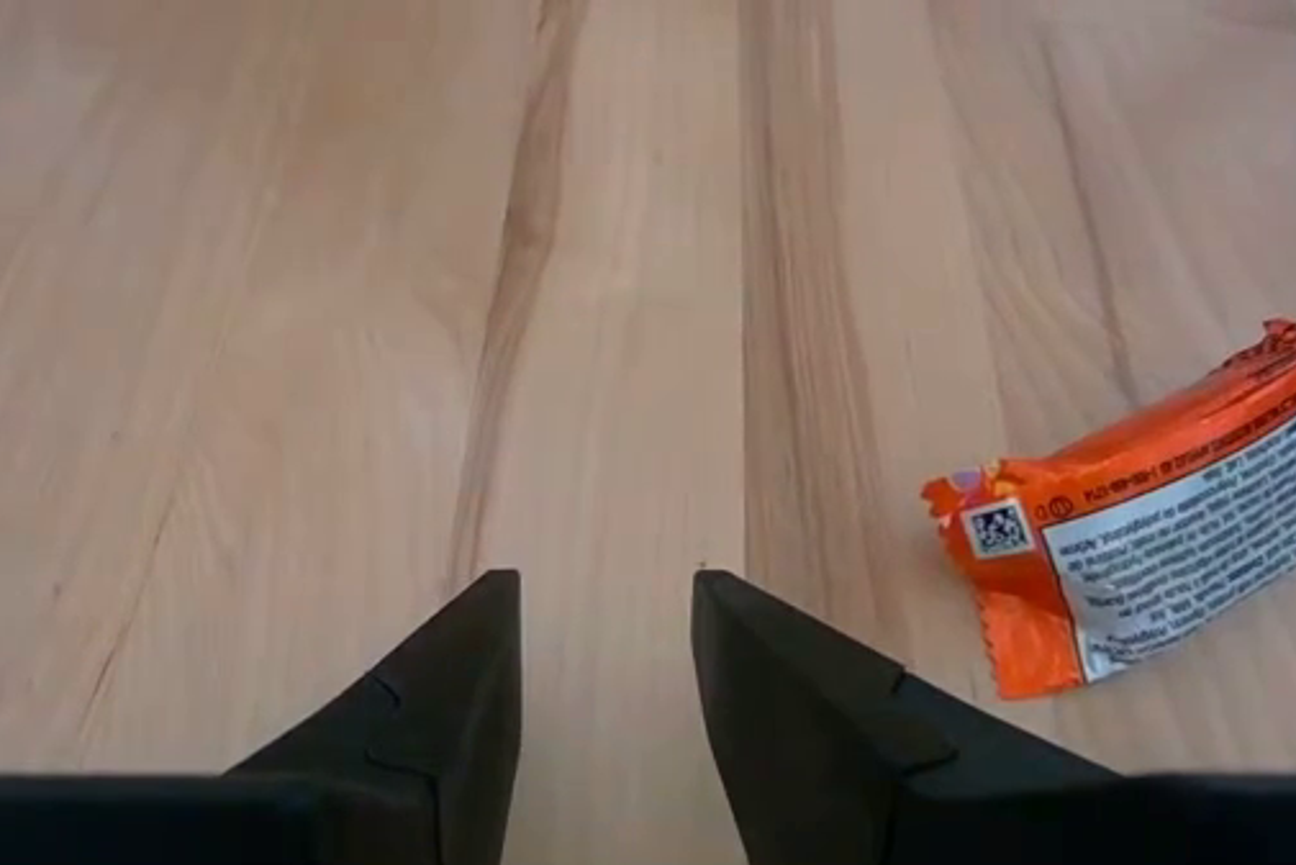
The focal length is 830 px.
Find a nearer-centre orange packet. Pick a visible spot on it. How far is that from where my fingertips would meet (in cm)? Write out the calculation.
Where the fingertips would meet: at (613, 616), depth ≈ 11.0 cm
Nearer-centre orange packet: at (1112, 537), depth ≈ 12.5 cm
Ahead = object depth - fingertip depth = 12.5 - 11.0 = 1.5 cm
Right of the fingertips ≈ 7.7 cm
Down from the fingertips ≈ -0.9 cm
Distance = √(ahead² + right² + down²) = √(1.5² + 7.7² + (-0.9)²) = 7.9 cm
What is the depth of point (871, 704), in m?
0.069
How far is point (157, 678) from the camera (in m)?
0.123
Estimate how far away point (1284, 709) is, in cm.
12.6
